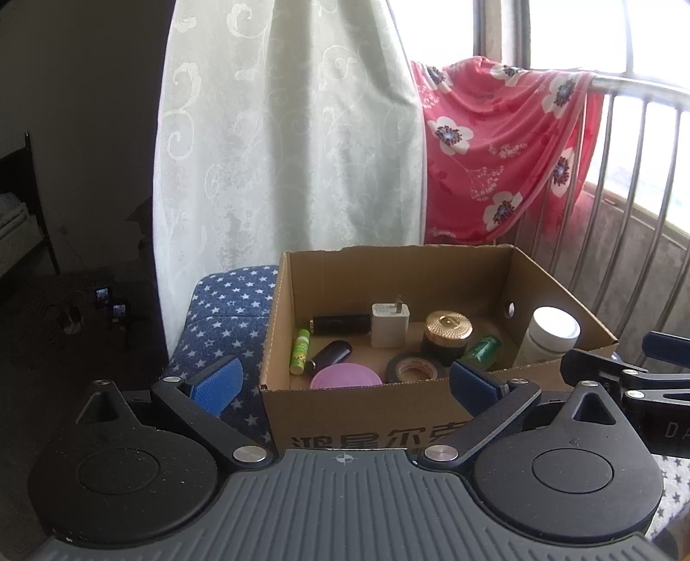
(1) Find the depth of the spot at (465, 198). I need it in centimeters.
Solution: It's about 135.0 centimeters away.
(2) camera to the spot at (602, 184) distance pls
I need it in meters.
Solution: That's 0.830 meters.
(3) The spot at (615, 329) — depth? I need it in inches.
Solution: It's about 33.3 inches away.
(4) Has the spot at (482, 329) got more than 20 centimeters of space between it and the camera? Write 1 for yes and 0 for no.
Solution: 1
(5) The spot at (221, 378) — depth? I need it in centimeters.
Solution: Looks like 11.5 centimeters.
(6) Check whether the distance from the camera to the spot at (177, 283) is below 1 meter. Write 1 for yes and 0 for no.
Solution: 1
